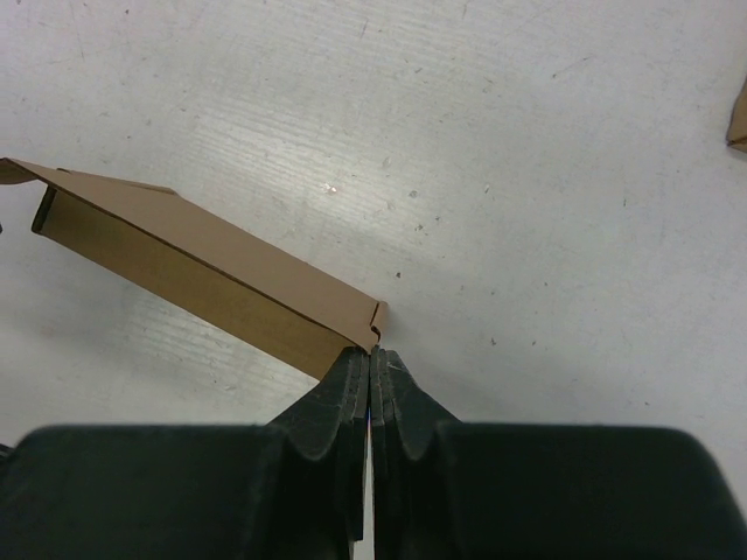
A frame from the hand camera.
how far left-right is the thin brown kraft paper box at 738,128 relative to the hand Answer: right 18.6 cm
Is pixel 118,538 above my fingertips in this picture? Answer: no
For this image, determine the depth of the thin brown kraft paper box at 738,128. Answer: 22.7 cm
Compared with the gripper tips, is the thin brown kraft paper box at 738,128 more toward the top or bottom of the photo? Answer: top
